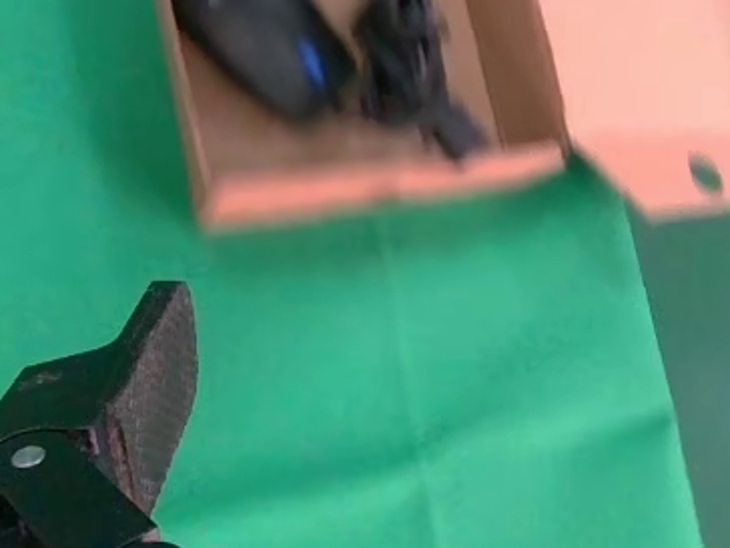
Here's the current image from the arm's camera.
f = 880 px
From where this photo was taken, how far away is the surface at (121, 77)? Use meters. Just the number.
0.416
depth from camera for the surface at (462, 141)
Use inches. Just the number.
17.5
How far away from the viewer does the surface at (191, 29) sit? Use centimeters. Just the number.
41.9
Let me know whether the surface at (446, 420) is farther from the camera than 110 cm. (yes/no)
no
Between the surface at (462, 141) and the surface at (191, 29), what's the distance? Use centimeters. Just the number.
14.3
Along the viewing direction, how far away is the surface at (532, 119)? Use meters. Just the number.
0.456
